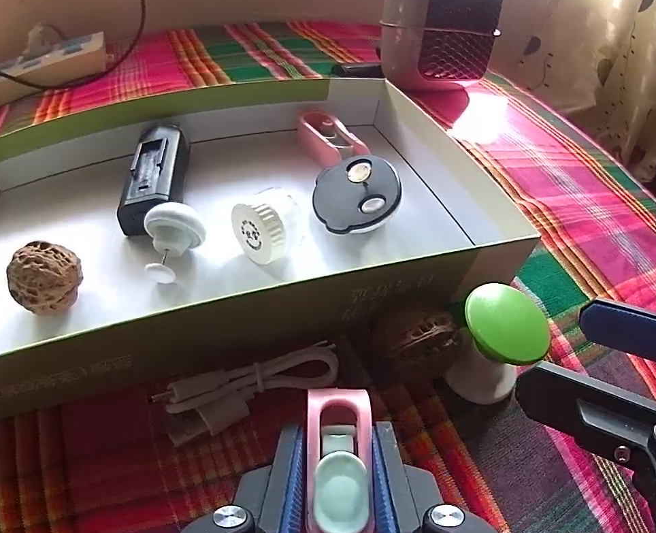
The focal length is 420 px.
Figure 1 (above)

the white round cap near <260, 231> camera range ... 15.5 cm
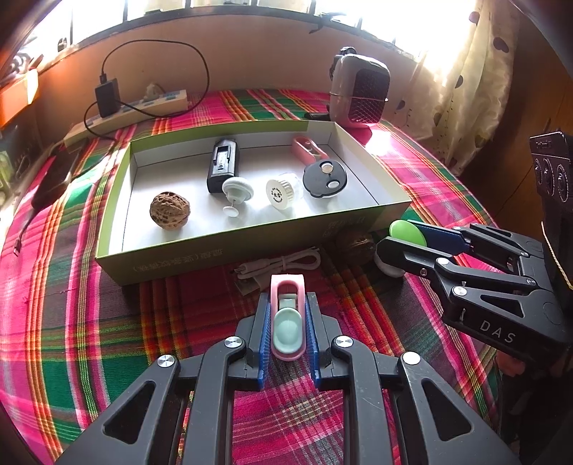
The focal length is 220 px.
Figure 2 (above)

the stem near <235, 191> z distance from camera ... 16.4 cm
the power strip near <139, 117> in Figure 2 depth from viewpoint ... 26.9 cm
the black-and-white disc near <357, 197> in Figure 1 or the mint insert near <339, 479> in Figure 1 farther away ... The black-and-white disc
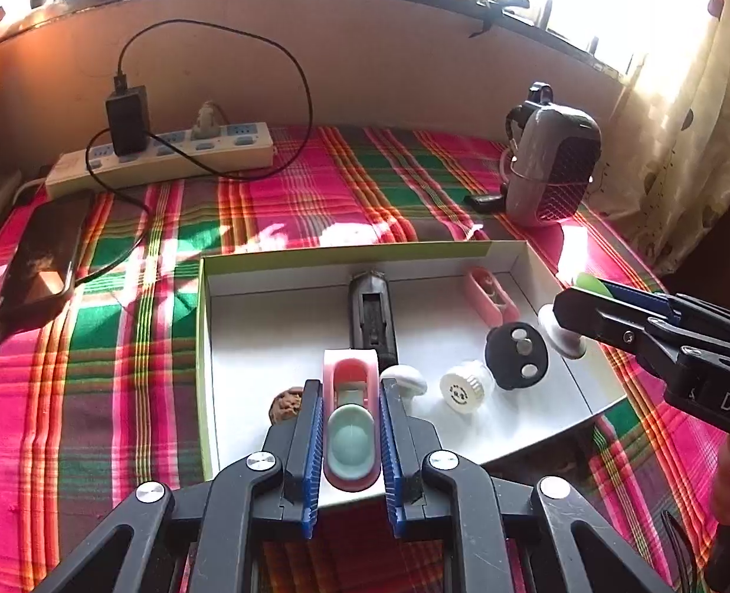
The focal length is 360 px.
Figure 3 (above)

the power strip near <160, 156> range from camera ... 30.0 cm
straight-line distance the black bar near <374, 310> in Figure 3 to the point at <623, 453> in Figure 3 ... 20.7 cm
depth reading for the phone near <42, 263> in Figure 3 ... 19.9 cm
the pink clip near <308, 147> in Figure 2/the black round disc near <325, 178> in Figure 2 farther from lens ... The pink clip
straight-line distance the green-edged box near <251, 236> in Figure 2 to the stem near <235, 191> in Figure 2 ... 5.3 cm
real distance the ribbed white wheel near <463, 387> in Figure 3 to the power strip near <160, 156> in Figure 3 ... 33.7 cm
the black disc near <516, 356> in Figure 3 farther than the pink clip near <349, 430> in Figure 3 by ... 11.0 cm
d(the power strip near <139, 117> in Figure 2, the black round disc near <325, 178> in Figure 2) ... 33.4 cm
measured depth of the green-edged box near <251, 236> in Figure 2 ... 12.9 cm
